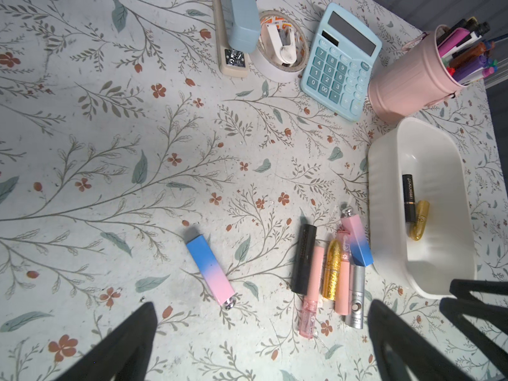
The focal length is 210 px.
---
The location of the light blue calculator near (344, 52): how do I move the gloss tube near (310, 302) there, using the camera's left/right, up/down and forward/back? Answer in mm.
78 millimetres to the right, 344 millimetres up and 91 millimetres forward

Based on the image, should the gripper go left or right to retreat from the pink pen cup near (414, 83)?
Left

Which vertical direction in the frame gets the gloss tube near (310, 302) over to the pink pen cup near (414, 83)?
Up

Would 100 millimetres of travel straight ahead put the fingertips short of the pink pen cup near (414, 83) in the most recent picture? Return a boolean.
True

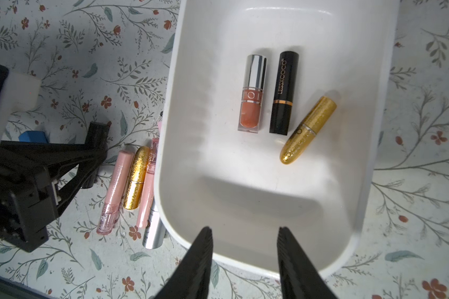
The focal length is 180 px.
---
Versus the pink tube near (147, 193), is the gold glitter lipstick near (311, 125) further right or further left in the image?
Right

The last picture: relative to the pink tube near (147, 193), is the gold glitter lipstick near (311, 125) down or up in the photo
Up

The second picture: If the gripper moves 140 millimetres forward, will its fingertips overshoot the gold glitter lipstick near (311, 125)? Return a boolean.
True

